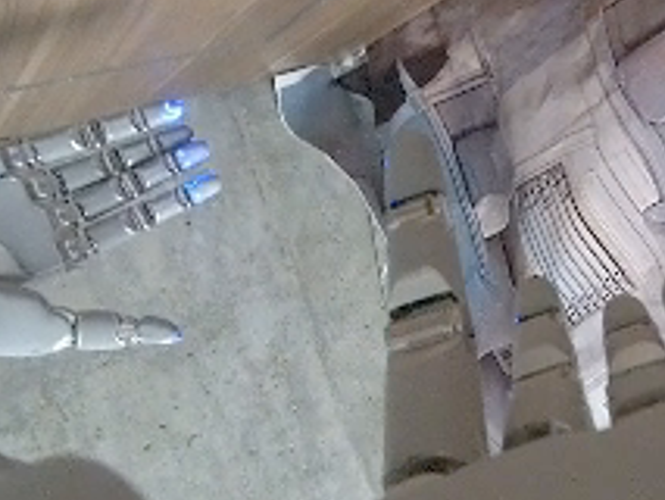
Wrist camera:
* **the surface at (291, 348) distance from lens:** 43.0 inches
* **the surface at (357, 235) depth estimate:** 45.8 inches
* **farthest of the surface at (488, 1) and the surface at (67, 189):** the surface at (488, 1)
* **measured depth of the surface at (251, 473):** 40.9 inches
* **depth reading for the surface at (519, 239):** 34.4 inches
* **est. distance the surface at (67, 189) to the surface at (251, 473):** 24.6 inches
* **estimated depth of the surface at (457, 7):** 35.9 inches
